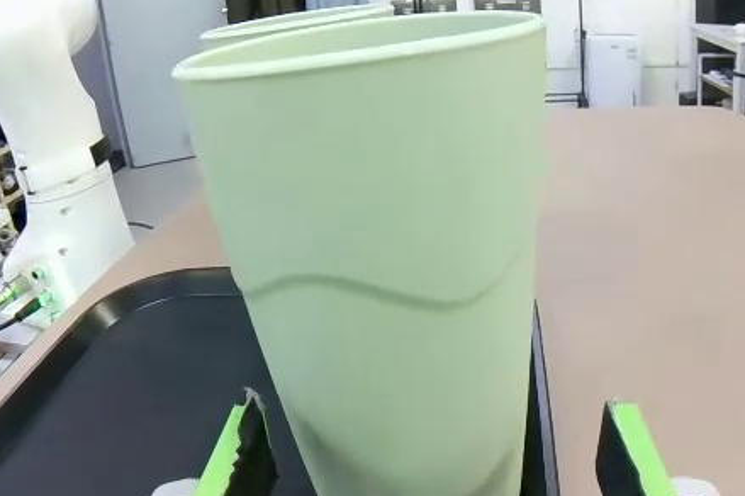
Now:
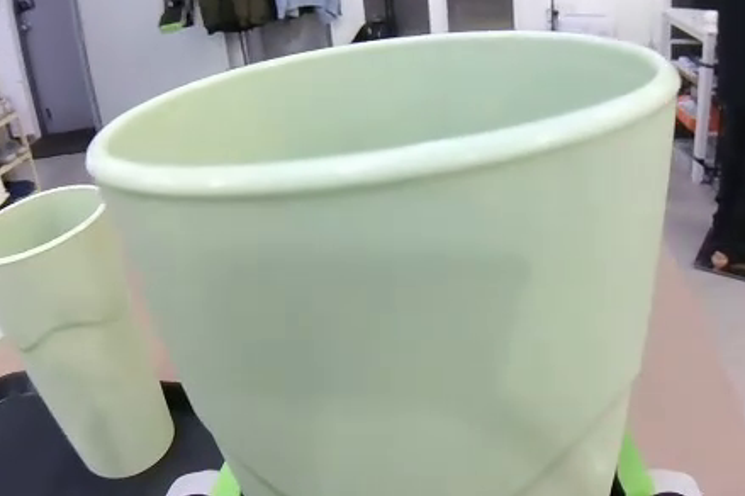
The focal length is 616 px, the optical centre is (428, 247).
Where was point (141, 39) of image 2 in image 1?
[170, 60]
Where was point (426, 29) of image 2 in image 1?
hidden
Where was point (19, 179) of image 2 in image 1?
hidden
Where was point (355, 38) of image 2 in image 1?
hidden
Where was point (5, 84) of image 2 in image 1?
hidden
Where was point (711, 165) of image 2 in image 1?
out of view
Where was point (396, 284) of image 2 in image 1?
out of view
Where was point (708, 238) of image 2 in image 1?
out of view
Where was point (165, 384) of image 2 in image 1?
hidden
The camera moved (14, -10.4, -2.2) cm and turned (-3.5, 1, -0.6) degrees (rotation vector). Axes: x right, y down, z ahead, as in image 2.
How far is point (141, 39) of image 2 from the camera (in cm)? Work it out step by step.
Match in image 1: (170, 60)
Lens distortion: too large to triangulate
Depth: about 367.7 cm
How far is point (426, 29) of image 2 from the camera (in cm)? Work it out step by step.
Match in image 1: hidden, so can't triangulate
Depth: about 373.4 cm
